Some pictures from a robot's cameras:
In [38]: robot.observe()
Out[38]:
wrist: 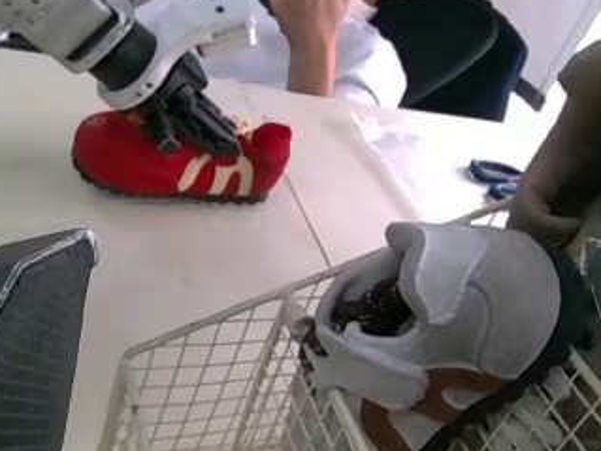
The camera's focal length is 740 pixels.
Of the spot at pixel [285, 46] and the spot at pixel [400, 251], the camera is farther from the spot at pixel [285, 46].
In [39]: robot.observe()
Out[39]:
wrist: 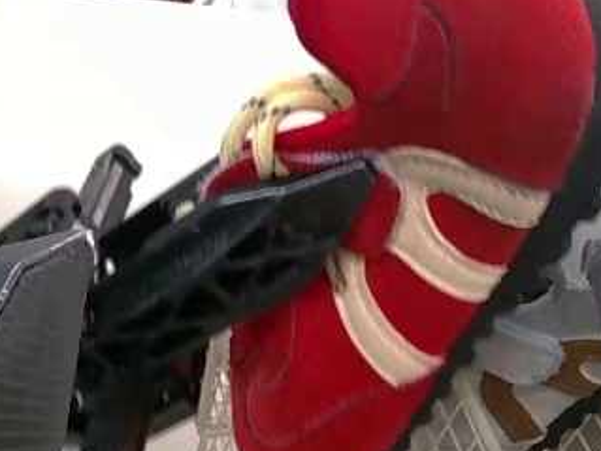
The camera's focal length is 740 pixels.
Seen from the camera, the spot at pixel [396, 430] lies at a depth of 171 mm.
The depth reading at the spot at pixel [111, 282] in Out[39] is 165 mm.
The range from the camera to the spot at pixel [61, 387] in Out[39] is 88 mm.
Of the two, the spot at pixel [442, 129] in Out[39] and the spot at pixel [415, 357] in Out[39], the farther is the spot at pixel [415, 357] in Out[39].
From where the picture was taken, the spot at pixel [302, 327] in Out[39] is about 160 mm away.
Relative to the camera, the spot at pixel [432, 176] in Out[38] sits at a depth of 791 mm.
